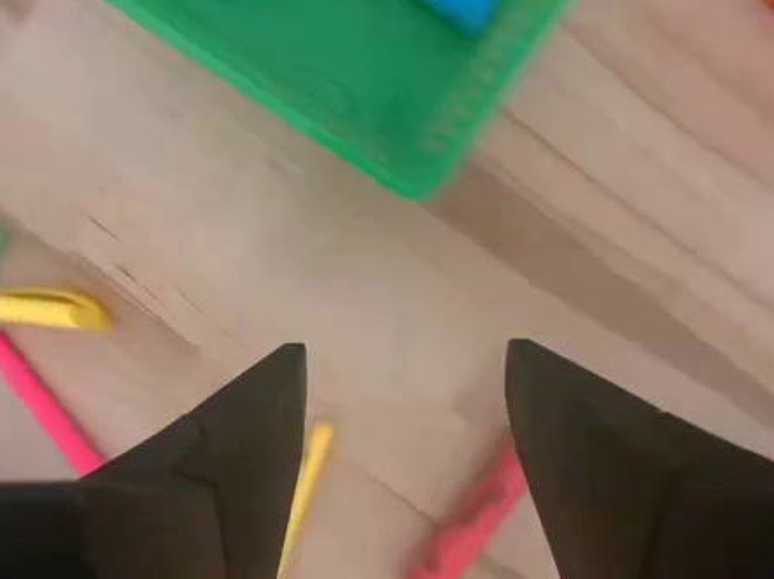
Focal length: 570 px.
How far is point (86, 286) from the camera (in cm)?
25.0
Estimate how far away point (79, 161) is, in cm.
24.1
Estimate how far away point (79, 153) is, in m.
0.241
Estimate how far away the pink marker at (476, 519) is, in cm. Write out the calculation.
Real size ≈ 1.8 cm
Opposite edges: (459, 507), (493, 532)
Apparent size = sqrt((493 - 459)^2 + (532 - 507)^2) = 42 px
Distance from the camera = focal length * real size / apparent size = 570 * 1.8 / 42 = 24.4 cm
